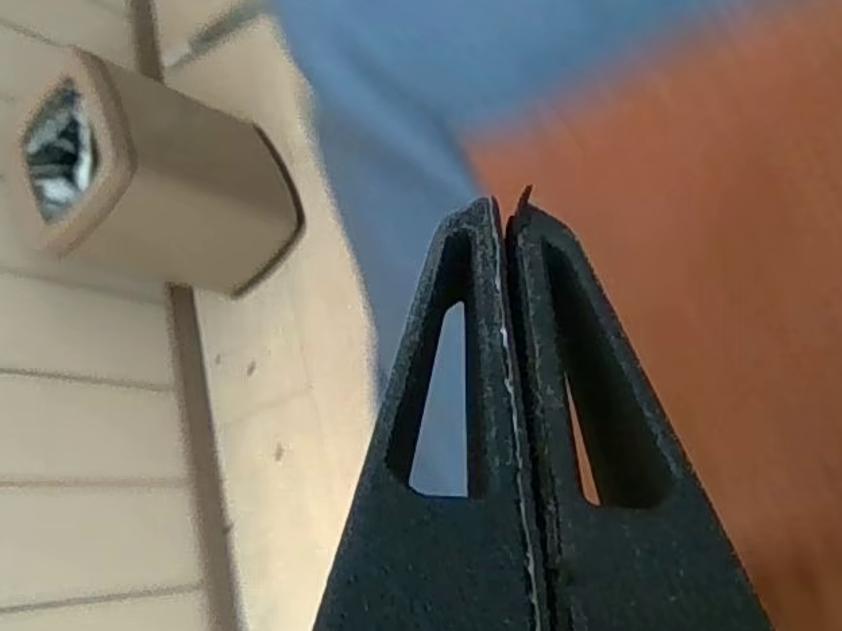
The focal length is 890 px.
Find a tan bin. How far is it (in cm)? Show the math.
Position in the image: (174, 211)
Edge pixels: (13, 129), (287, 248)
Span in the image = √((287 − 13)² + (248 − 129)²) = 299 px
Actual span ≈ 33.8 cm
Depth = focal length × actual span ÷ span in the image = 890 × 33.8 ÷ 299 = 100.6 cm
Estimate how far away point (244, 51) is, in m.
1.228
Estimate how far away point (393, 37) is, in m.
0.321
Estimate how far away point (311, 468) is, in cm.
103.5
